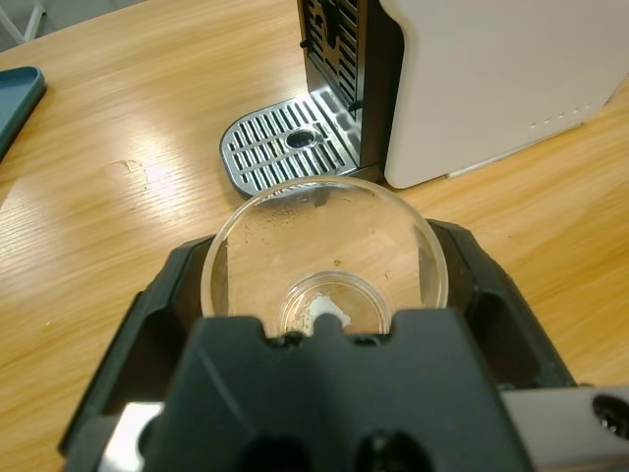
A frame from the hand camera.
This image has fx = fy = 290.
Query: Is the surface at (170, 35) less than 50 cm away from where the picture was taken?
Result: yep
Query: Depth estimate for the surface at (489, 149), please. Round it. Use a full sentence.
Result: The surface at (489, 149) is at a depth of 19 cm.
Query: How much depth separates the surface at (363, 25) from the surface at (585, 137)? Round it. Use a full sentence.
Result: Relative to the surface at (363, 25), the surface at (585, 137) is further back by 10 cm.
Query: In this image, which is closer: the surface at (534, 415) or the surface at (185, 222)? Use a full sentence.
Result: For the surface at (534, 415) versus the surface at (185, 222), closer to the camera is the surface at (534, 415).
Query: Range to the surface at (368, 99)? Round it. Use a full sentence.
Result: Looking through the camera, the surface at (368, 99) is about 14 cm away.
Query: Not the pixel distance, the real one: how far is the surface at (368, 99) from the surface at (585, 137)? Round it. Use a full sentence.
Result: From the surface at (368, 99) to the surface at (585, 137) it is 19 cm.
